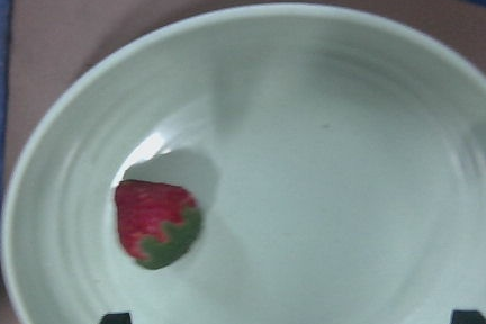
Which way does the red strawberry at (159, 214) travel if it's shoved inward, toward the photo's middle, left or right? right
Which side of the image, left or right, is farther from the red strawberry at (159, 214)? right
